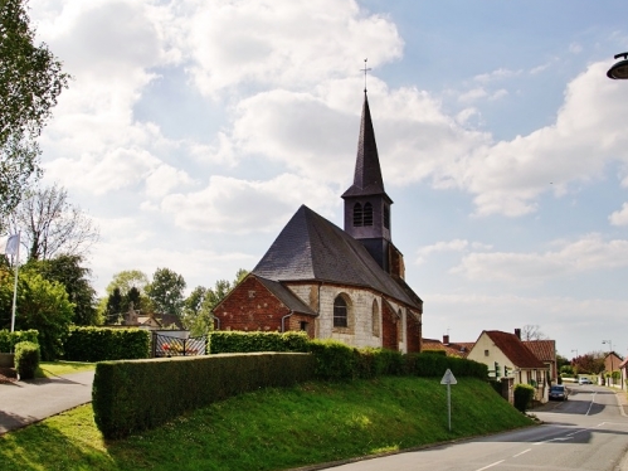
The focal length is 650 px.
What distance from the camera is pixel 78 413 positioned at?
47.9 feet

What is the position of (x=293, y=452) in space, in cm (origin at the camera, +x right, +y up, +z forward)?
(-51, -539, 1616)

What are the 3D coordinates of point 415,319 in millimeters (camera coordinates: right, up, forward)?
(8264, -6816, 53440)

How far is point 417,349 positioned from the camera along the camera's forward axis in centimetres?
5271

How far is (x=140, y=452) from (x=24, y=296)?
22.1m

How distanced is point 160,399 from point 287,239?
24274 millimetres

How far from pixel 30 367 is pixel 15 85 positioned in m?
9.23

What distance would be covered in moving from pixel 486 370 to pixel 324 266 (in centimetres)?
1632

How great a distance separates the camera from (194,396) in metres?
16.5

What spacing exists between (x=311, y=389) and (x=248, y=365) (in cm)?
413

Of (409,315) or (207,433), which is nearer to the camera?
(207,433)

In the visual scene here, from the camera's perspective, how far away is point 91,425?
1386 cm

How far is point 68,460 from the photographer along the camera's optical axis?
38.7 ft

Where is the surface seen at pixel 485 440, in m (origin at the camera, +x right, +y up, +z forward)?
(6.81, -8.17, 26.47)

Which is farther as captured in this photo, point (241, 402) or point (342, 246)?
point (342, 246)

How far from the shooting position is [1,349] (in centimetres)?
2450

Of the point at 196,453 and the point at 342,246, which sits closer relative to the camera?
the point at 196,453

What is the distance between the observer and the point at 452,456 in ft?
61.1

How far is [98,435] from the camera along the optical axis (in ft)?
43.7

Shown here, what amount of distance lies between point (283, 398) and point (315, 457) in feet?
14.0

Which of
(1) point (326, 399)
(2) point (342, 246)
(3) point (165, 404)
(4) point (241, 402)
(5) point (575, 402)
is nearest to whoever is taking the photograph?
(3) point (165, 404)

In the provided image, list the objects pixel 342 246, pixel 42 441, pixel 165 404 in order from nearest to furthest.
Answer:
pixel 42 441, pixel 165 404, pixel 342 246

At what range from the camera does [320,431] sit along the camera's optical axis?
1846cm
